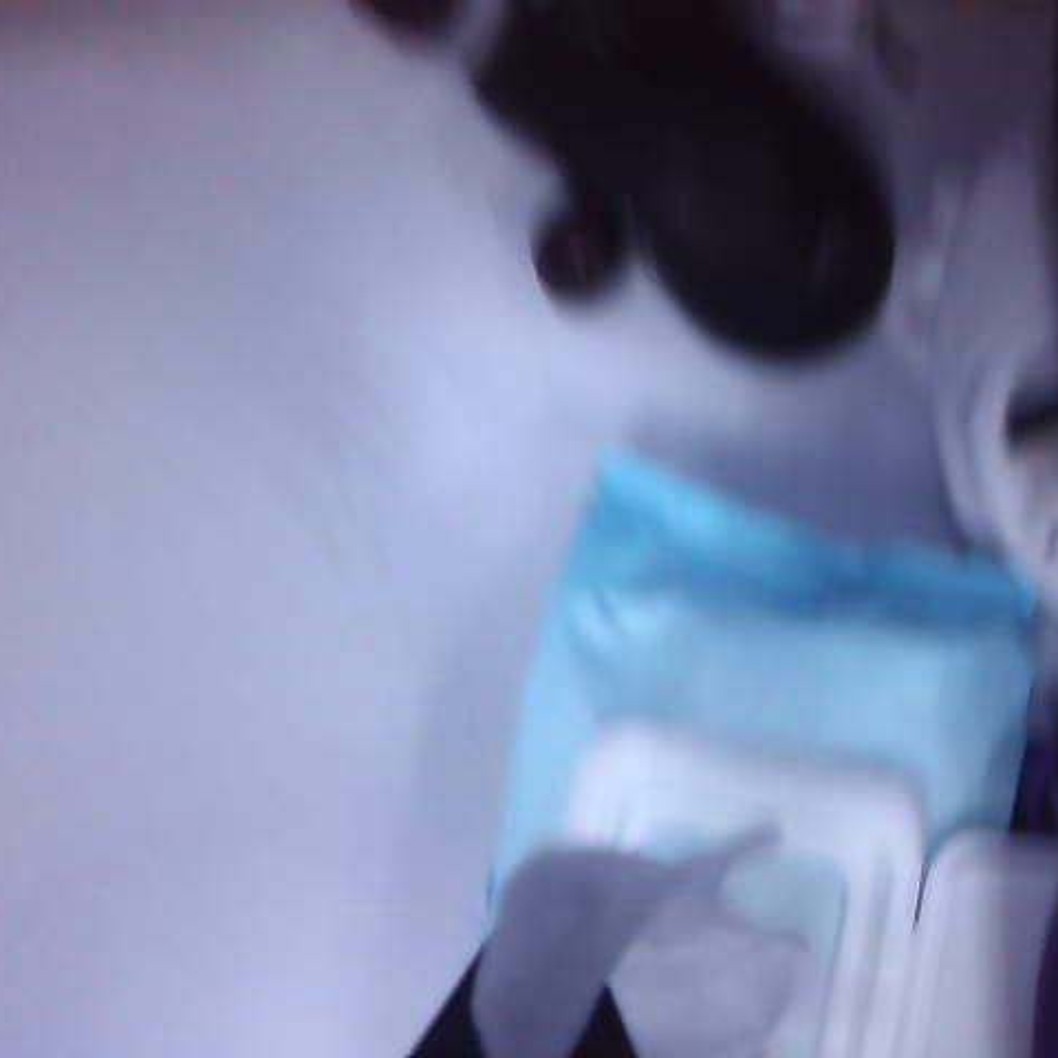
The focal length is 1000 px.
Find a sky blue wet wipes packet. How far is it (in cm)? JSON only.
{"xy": [702, 616], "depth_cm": 24.7}
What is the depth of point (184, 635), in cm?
29.9
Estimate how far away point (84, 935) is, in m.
0.298
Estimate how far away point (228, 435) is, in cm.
30.0
